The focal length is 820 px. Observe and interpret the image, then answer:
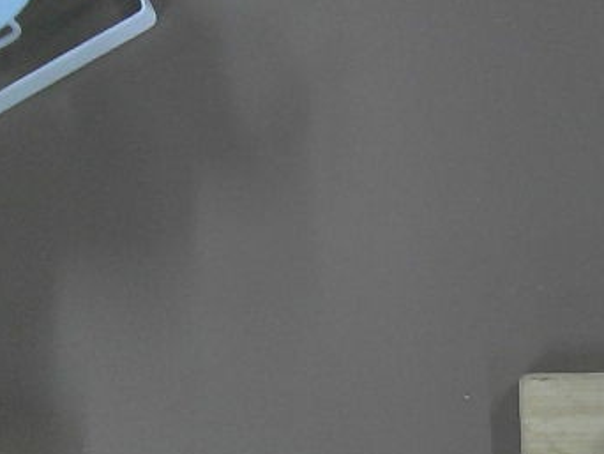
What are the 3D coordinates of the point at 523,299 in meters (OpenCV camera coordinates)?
(0.098, 0.032, 0.353)

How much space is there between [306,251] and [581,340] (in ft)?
0.424

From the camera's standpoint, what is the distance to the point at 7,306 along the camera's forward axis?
1.313ft

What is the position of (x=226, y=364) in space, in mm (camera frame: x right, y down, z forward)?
(-34, 62, 375)

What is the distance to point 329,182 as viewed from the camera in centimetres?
37.9

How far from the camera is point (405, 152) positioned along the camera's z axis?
37.4 centimetres

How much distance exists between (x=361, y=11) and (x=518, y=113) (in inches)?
3.47

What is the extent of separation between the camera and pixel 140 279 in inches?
15.34

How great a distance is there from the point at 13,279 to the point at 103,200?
0.183 ft

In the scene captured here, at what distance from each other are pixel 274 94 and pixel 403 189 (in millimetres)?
76

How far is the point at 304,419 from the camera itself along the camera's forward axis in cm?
36.4

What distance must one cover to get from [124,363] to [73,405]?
30 millimetres

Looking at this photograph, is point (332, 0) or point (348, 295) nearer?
point (348, 295)

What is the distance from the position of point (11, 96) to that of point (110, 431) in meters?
0.164

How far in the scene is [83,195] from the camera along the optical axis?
1.318 ft

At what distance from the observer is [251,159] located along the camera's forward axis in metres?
0.388

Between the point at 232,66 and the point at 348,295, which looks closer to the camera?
the point at 348,295

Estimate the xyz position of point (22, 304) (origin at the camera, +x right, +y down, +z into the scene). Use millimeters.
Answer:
(-129, 37, 399)

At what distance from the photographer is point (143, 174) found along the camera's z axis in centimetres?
39.8

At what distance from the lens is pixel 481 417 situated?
349mm

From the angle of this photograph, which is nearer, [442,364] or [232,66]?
[442,364]
